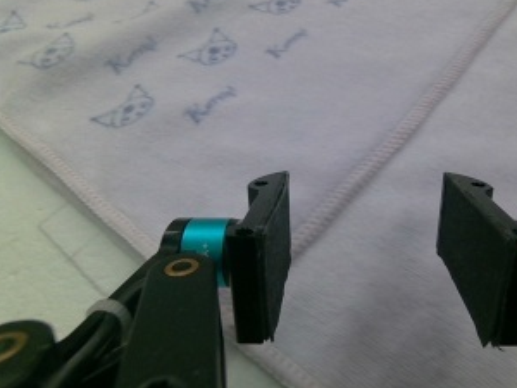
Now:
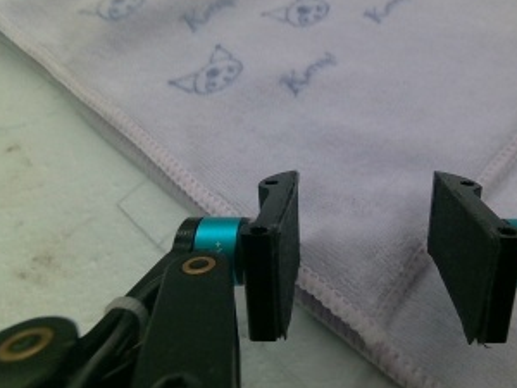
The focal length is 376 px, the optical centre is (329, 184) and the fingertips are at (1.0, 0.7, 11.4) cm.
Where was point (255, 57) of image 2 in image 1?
[167, 93]
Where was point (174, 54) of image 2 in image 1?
[98, 94]
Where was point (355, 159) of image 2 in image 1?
[239, 176]
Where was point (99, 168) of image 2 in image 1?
[25, 195]
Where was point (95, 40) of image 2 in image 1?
[28, 86]
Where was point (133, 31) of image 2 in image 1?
[62, 77]
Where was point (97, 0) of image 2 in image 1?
[33, 52]
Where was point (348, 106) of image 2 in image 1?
[240, 131]
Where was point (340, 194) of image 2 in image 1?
[222, 206]
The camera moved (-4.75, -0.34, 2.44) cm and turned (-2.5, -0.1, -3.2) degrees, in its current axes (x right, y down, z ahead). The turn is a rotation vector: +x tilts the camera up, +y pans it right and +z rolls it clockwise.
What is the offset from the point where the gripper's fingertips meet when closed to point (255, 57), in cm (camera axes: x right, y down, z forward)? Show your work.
Same point in image 1: (167, 93)
Lens distortion: small
Without the rotation = (167, 93) rotated by (2.5, 0.1, 3.2) degrees = (172, 66)
Disparity in x = 172 − 255 = -83 px
Pixels from centre = 172 − 329 = -157 px
Depth = (focal length × move right − pixels from centre × move ahead) ÷ disparity = (376 × (-4.75) − (-157) × 2.44) ÷ (-83) = (-1786 − (-383.08)) ÷ (-83) = -1402.92 ÷ (-83) = 16.9 cm
Right of the camera = (x − centre x) × depth ÷ focal length = (255 − 329) × 16.9 ÷ 376 = -3.3 cm
Down from the camera = (y − centre y) × depth ÷ focal length = (57 − 184) × 16.9 ÷ 376 = -5.7 cm
From the fingertips = (right, down, depth) − fingertips = (-3.3, -5.7, 16.9) − (1.0, 0.7, 11.4) = (-4.3, -6.4, 5.5) cm
Between the fingers? no
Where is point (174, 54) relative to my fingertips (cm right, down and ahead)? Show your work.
Same point in image 1: (98, 94)
Lens distortion: small
Without the rotation = (98, 94) rotated by (2.5, 0.1, 3.2) degrees = (102, 64)
Disparity in x = 102 − 174 = -72 px
Pixels from centre = 102 − 329 = -227 px
Depth = (focal length × move right − pixels from centre × move ahead) ÷ disparity = (376 × (-4.75) − (-227) × 2.44) ÷ (-72) = (-1786 − (-553.88)) ÷ (-72) = -1232.12 ÷ (-72) = 17.1 cm
Right of the camera = (x − centre x) × depth ÷ focal length = (174 − 329) × 17.1 ÷ 376 = -7.0 cm
Down from the camera = (y − centre y) × depth ÷ focal length = (54 − 184) × 17.1 ÷ 376 = -5.9 cm
From the fingertips = (right, down, depth) − fingertips = (-7.0, -5.9, 17.1) − (1.0, 0.7, 11.4) = (-8.0, -6.6, 5.7) cm
Between the fingers? no
